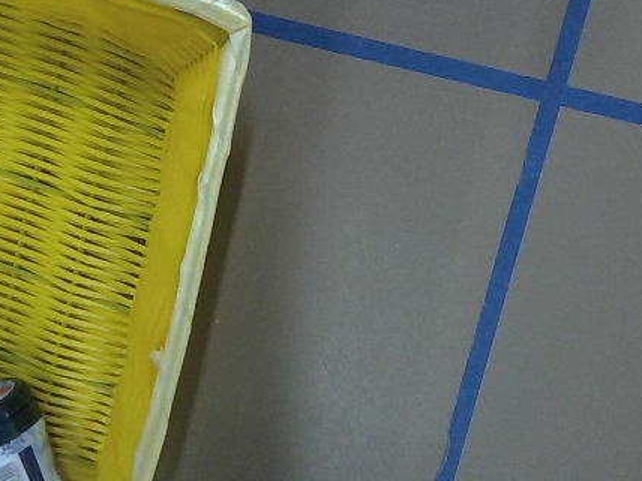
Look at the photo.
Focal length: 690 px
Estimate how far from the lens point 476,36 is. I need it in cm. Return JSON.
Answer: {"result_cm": 32.6}
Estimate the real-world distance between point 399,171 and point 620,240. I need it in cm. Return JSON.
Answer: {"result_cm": 11.5}
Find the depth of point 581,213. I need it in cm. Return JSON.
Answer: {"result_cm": 33.9}
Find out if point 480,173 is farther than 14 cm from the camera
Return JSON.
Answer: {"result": true}
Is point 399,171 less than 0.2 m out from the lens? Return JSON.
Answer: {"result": false}
